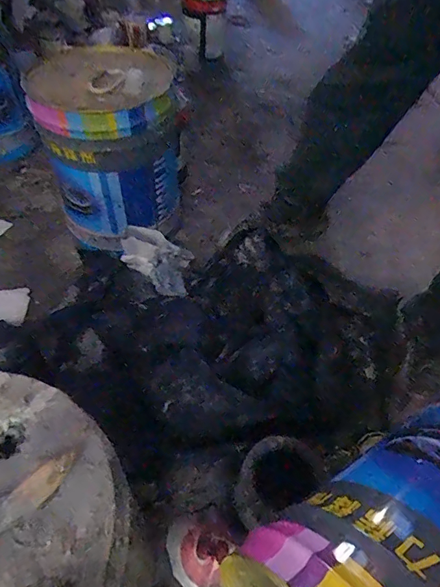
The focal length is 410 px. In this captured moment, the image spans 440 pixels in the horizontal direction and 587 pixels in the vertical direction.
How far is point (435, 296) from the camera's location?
2.123 feet

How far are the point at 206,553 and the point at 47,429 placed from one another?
0.31m

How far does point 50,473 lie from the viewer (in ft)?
0.94

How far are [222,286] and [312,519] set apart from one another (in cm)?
51.8

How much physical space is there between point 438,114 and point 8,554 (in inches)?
40.01

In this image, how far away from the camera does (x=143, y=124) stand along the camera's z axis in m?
0.72

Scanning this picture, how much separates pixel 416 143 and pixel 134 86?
60.6 cm

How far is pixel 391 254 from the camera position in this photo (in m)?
0.94

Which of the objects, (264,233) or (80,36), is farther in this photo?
(80,36)

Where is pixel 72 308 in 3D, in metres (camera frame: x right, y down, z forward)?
(-0.275, 0.027, 0.758)

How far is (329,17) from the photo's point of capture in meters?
1.23

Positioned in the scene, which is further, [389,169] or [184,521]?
[389,169]

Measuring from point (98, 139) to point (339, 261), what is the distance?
1.847 ft

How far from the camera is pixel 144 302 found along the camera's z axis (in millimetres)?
789

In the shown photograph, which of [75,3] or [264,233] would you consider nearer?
[264,233]

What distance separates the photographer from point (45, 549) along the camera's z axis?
0.28 meters

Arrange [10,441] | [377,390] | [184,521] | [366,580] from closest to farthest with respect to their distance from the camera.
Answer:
[366,580], [10,441], [184,521], [377,390]

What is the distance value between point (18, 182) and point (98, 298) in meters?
0.45

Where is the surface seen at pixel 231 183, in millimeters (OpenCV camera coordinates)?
(29, -282, 1044)

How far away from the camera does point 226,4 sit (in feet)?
5.21

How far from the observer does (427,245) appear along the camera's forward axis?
36.88 inches

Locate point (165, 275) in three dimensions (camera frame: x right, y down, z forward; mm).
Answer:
(-111, -37, 836)

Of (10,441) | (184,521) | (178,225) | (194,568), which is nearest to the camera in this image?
(10,441)
